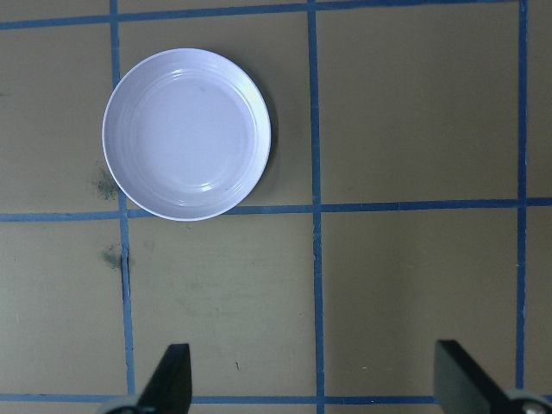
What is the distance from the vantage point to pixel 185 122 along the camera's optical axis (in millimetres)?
483

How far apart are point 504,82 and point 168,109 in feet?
1.30

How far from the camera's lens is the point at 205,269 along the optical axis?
19.48 inches

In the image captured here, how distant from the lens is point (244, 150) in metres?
0.48

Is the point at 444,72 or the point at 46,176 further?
the point at 46,176

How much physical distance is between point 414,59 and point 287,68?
0.15 metres

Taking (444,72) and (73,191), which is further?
(73,191)

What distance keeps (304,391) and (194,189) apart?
0.28m

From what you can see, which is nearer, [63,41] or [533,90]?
[533,90]

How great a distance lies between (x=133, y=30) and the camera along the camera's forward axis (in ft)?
1.59

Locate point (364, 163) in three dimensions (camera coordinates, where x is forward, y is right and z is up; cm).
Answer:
(47.6, 10.0, 4.9)

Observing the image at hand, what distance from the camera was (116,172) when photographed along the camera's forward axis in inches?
18.55

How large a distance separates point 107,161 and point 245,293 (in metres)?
0.23

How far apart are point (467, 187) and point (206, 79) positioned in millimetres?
335

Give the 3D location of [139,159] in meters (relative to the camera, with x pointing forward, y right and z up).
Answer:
(0.486, -0.173, 0.054)

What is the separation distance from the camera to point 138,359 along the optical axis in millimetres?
506

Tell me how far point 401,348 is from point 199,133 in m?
0.36

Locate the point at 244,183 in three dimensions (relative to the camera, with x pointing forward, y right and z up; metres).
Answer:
(0.474, -0.043, 0.025)

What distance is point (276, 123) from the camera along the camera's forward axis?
0.48m

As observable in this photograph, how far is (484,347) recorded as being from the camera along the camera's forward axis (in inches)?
18.88

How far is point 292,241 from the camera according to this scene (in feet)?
1.60
